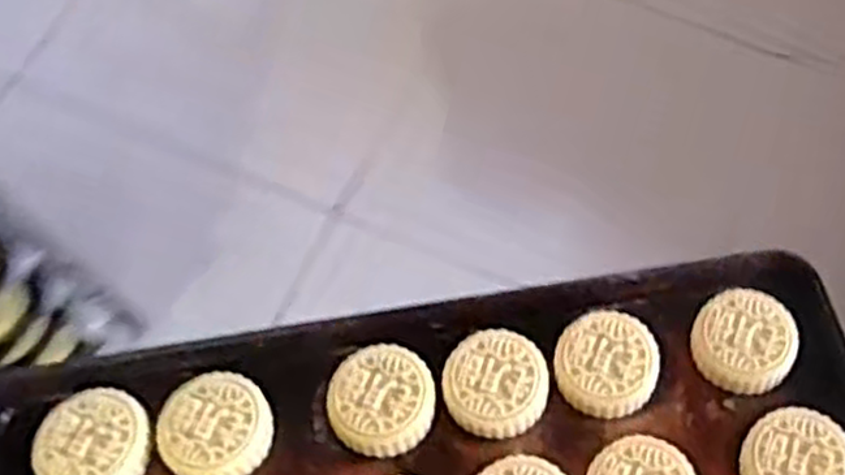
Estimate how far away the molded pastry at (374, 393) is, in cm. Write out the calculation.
Opposite edges: (380, 343), (380, 458)
Real size ≈ 7.9 cm
Apparent size = 458 - 343 = 115 px
Focal length ≈ 920 px
Depth = focal length * real size / apparent size = 920 * 7.9 / 115 = 63.2 cm
